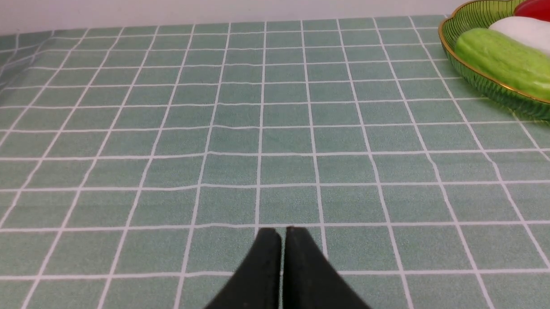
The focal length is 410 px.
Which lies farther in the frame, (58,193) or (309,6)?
(309,6)

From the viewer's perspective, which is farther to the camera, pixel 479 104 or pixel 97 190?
pixel 479 104

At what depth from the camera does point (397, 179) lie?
0.322 metres

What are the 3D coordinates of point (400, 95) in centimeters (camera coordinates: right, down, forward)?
(12.6, -5.9, 41.1)

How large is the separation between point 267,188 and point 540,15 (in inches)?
15.31

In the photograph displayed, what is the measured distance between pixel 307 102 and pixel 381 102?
73 millimetres

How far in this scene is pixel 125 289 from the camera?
25.4 cm

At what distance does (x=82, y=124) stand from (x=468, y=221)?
13.44 inches

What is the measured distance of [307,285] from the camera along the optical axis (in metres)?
0.083

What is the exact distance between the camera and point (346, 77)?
0.440 metres

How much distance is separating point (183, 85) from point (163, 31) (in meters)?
0.140

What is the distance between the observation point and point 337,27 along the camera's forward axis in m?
0.531

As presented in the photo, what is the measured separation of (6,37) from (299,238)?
0.579 m

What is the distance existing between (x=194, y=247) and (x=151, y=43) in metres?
0.322

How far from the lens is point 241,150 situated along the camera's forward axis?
0.353 metres

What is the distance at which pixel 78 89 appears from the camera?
43.2 centimetres

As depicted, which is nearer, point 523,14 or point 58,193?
point 58,193

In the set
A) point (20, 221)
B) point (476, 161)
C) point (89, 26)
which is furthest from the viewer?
point (89, 26)

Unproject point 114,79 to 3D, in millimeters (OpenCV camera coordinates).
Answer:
(-176, -82, 446)

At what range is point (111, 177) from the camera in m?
0.331

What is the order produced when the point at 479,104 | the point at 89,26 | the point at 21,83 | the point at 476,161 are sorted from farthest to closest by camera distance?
the point at 89,26 → the point at 21,83 → the point at 479,104 → the point at 476,161

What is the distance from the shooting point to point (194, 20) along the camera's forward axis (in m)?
0.542

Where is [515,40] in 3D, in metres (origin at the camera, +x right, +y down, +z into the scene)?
(0.250, -0.119, 0.427)
